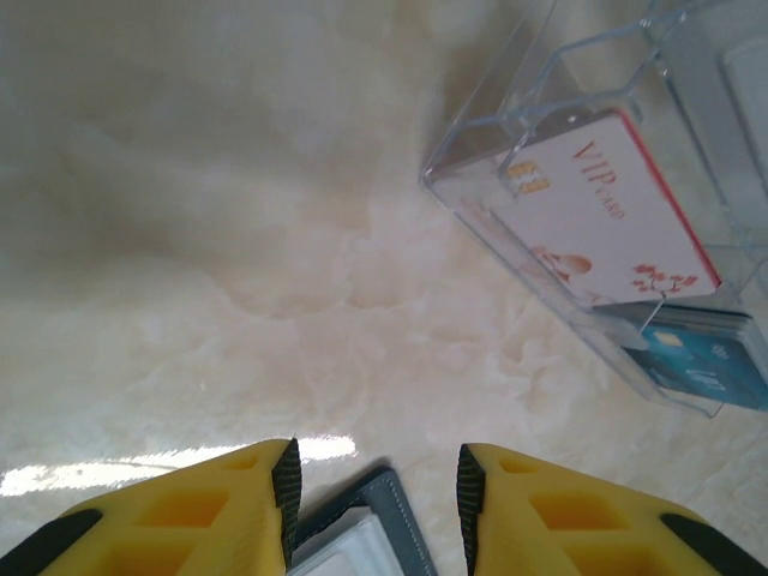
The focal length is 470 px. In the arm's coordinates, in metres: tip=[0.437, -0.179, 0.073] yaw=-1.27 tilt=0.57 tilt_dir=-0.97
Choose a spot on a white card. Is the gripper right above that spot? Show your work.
White card: pixel (600, 204)
Spot straight below the gripper: (280, 360)
Error right in the image ≈ 0.081 m
Error up in the image ≈ 0.045 m
Image right, in the arm's axes = (cos(yaw), sin(yaw)) = (cos(-1.27), sin(-1.27)) = (0.296, -0.955)
Image up, in the arm's axes = (-sin(yaw), cos(yaw)) = (0.955, 0.296)
Move = error right × image right + error up × image up = 0.081 × (0.296, -0.955) + 0.045 × (0.955, 0.296) = (0.067, -0.064) m
Goal = tip + move = (0.437, -0.179) + (0.067, -0.064) = (0.504, -0.243) m
Distance to move = √(0.067² + (-0.064)²) = 0.093 m
Lined up (within 0.02 m)? 0.093 ≥ 0.02, so no
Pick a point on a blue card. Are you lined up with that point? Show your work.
Blue card: pixel (707, 360)
Spot straight below the gripper: (280, 360)
Error right in the image ≈ 0.165 m
Error up in the image ≈ -0.023 m
Image right, in the arm's axes = (cos(yaw), sin(yaw)) = (cos(-1.27), sin(-1.27)) = (0.296, -0.955)
Image up, in the arm's axes = (-sin(yaw), cos(yaw)) = (0.955, 0.296)
Move = error right × image right + error up × image up = 0.165 × (0.296, -0.955) + (-0.023) × (0.955, 0.296) = (0.027, -0.164) m
Goal = tip + move = (0.437, -0.179) + (0.027, -0.164) = (0.464, -0.343) m
Distance to move = √(0.027² + (-0.164)²) = 0.166 m
Lined up (within 0.02 m)? 0.166 ≥ 0.02, so no
